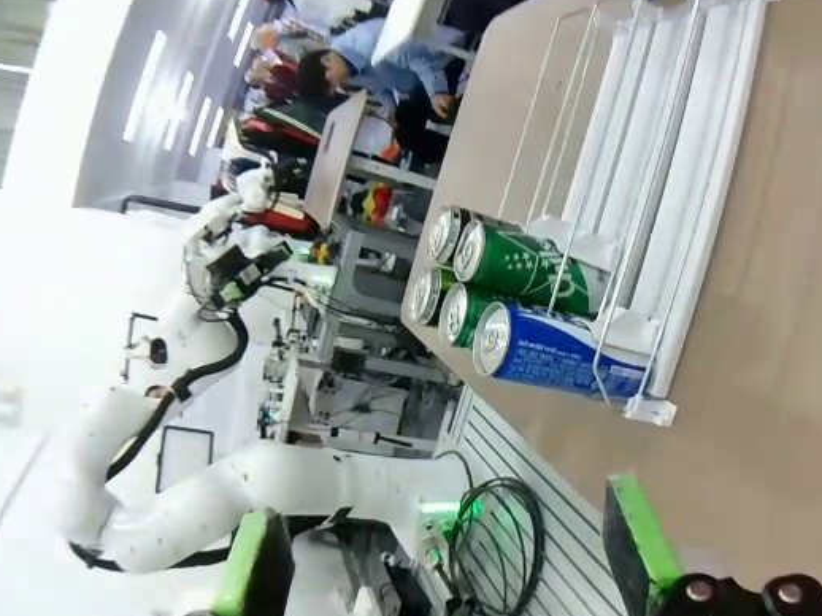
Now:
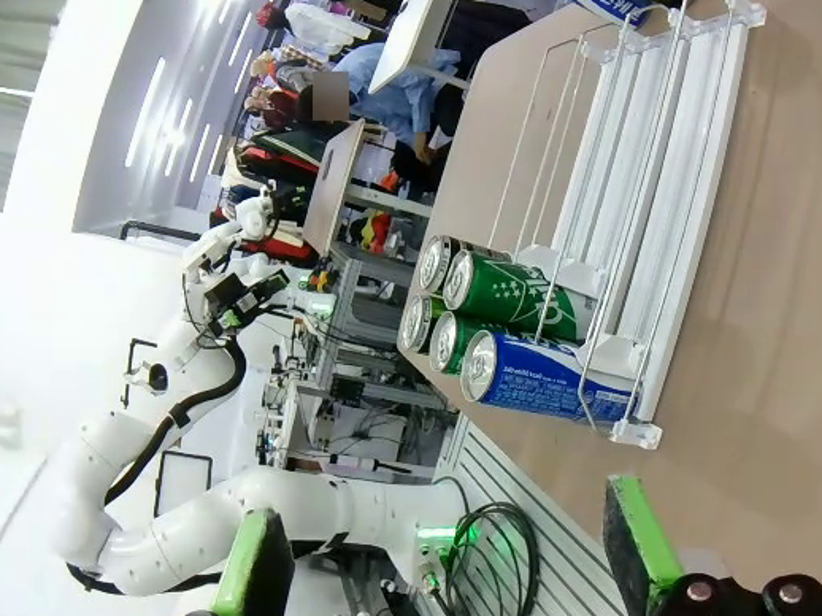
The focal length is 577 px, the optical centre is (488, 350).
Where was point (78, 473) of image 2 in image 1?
[79, 450]
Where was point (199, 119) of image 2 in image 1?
[198, 93]
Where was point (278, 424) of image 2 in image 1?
[279, 397]
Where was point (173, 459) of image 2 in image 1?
[175, 434]
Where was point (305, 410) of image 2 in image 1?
[306, 383]
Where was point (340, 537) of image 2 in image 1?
[343, 512]
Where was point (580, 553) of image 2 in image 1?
[586, 529]
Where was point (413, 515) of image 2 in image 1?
[416, 489]
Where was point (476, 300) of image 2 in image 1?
[488, 272]
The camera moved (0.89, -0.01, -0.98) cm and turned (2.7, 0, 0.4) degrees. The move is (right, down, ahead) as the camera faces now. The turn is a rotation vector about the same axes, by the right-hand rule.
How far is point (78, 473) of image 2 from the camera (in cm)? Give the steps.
In image 1: (79, 450)
Lens distortion: too large to triangulate
Estimated depth ~ 74.6 cm
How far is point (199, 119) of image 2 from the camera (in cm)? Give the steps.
In image 1: (198, 93)
Lens distortion: too large to triangulate
Estimated depth ~ 554.4 cm
